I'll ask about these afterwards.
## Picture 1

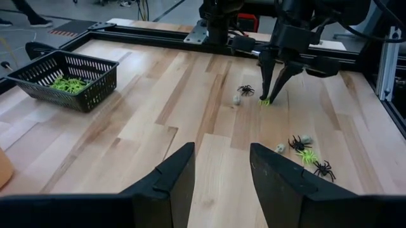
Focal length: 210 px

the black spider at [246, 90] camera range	416 millimetres
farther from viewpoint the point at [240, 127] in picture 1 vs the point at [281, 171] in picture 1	The point at [240, 127] in picture 1
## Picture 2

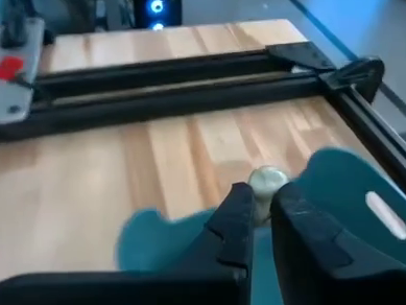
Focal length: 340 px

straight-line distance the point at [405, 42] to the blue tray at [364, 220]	2558 millimetres
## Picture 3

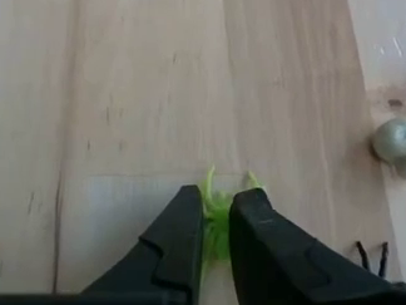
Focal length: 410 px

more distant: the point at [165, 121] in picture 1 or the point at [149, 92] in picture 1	The point at [149, 92] in picture 1
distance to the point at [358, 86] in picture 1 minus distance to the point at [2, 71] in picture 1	-1557 millimetres
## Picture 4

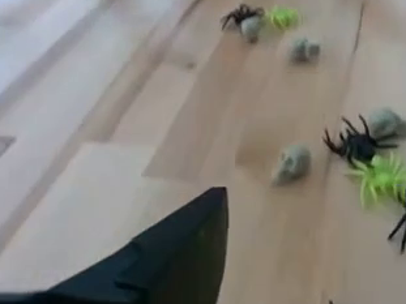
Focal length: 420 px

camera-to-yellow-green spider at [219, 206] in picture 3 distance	113 millimetres
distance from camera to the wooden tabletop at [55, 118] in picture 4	265 millimetres
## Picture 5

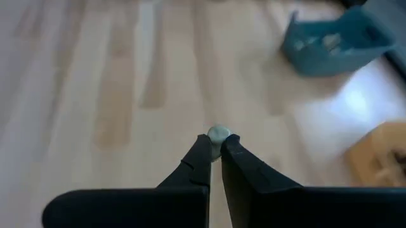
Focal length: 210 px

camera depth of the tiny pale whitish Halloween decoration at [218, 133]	107 millimetres
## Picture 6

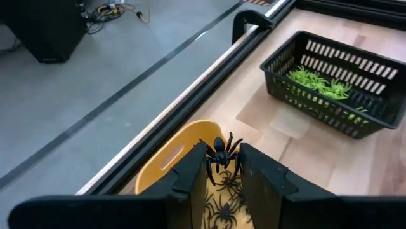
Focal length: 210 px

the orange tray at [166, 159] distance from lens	204 millimetres
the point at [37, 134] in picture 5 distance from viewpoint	227 millimetres
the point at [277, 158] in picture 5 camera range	251 millimetres
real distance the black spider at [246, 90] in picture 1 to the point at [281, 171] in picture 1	355 millimetres
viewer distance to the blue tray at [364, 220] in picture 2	211 millimetres
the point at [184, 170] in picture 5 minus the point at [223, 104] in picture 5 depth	-213 millimetres
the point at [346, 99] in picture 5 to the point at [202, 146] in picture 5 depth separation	227 millimetres
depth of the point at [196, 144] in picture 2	304 millimetres
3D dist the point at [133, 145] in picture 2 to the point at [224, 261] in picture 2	252 millimetres
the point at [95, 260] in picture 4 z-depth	183 millimetres
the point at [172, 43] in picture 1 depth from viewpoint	547 millimetres
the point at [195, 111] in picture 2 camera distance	334 millimetres
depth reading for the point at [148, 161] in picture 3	113 millimetres
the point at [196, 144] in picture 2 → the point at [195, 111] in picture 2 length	45 millimetres
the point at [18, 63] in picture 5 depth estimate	273 millimetres
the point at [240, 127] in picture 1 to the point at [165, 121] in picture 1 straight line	126 millimetres
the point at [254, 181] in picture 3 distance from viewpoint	116 millimetres
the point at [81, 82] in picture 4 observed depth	289 millimetres
